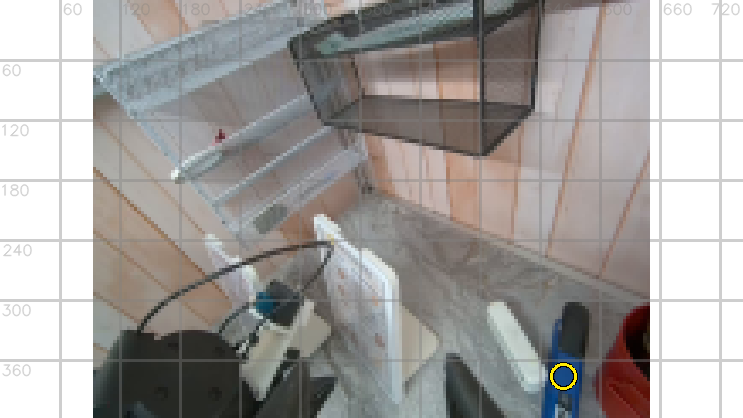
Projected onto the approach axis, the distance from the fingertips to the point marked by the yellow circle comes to 0.131 m.
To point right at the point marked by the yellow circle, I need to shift 0.208 m to the right and 0.192 m down.
